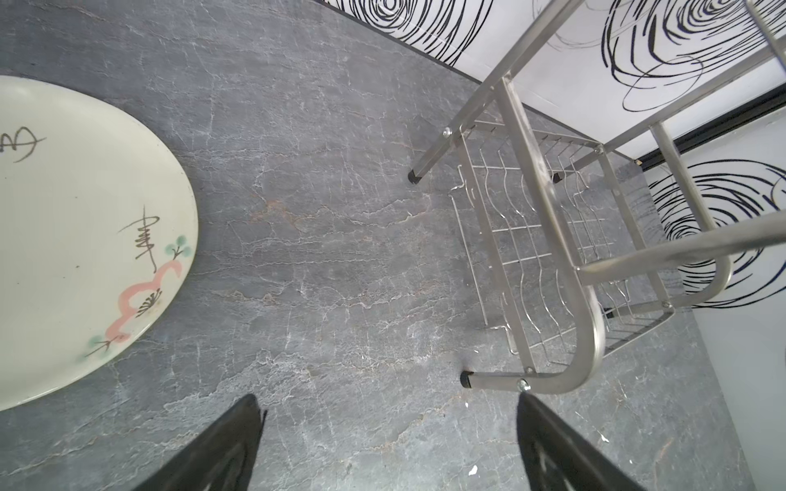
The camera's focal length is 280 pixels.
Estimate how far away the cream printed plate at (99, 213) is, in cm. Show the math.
Physical size ≈ 17.8 cm
Edges: (98, 100), (98, 366)
Size in pixels = 366 - 100 = 266 px
Distance = focal length · physical size / size in pixels = 280 · 17.8 / 266 = 18.7 cm
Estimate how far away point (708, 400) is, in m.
0.508
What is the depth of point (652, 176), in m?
0.731
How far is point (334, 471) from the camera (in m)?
0.218
